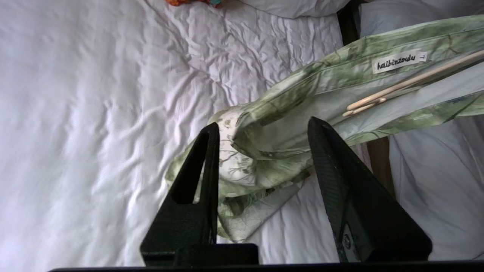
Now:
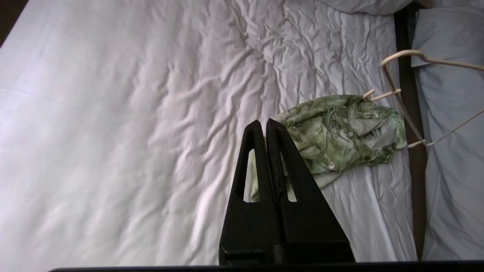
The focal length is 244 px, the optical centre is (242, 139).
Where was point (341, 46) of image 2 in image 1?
[289, 53]
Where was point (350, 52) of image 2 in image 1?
[298, 57]
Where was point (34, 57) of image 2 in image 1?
out of view
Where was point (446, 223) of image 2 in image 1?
[413, 203]
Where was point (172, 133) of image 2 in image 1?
[118, 175]
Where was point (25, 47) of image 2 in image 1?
out of view
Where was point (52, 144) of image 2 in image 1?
out of view
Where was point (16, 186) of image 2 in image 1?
out of view
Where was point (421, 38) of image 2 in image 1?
[367, 31]
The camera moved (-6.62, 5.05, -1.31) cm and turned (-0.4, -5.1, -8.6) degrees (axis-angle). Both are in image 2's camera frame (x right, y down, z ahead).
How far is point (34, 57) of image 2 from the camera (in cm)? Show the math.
Match in image 1: out of view, so can't triangulate
Depth: about 45.1 cm
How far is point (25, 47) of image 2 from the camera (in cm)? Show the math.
Match in image 1: out of view, so can't triangulate
Depth: about 44.9 cm
